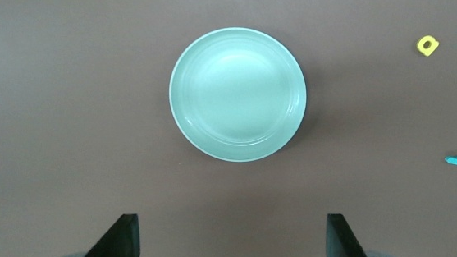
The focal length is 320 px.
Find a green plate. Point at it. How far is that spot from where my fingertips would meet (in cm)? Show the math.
Where the fingertips would meet: pixel (233, 220), depth ≈ 16.4 cm
Green plate: pixel (237, 88), depth ≈ 47.7 cm
Forward = object depth - fingertip depth = 47.7 - 16.4 = 31.3 cm
Right of the fingertips ≈ -1.4 cm
Down from the fingertips ≈ -8.1 cm
Straight-line distance = √(forward² + right² + down²) = √(31.3² + (-1.4)² + (-8.1)²) = 32.4 cm
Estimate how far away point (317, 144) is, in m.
0.493
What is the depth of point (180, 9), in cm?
46.2
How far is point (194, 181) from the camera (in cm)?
51.9
